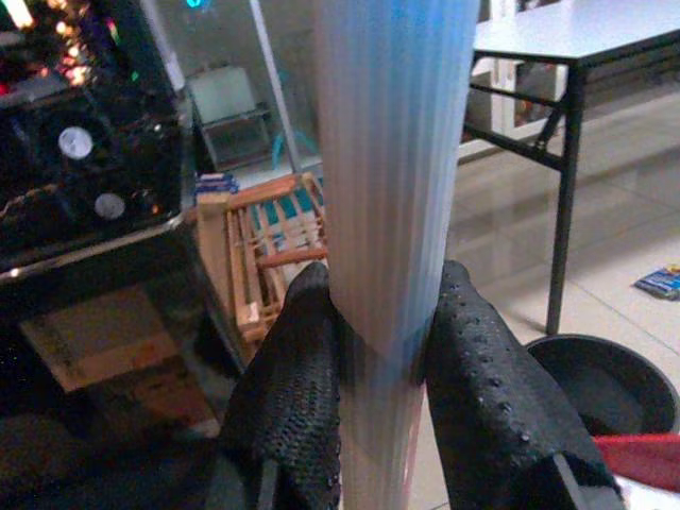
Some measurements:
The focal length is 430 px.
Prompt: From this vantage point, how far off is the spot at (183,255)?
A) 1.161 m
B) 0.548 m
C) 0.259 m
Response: B) 0.548 m

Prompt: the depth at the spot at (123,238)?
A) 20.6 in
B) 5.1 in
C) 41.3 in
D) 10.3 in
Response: A) 20.6 in

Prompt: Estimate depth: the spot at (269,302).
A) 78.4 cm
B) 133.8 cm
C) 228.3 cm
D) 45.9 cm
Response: A) 78.4 cm

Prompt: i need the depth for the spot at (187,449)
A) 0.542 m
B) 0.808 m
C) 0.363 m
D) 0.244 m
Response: B) 0.808 m

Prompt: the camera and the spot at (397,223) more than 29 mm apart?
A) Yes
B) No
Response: A) Yes

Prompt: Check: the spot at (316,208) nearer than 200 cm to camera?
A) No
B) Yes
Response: B) Yes

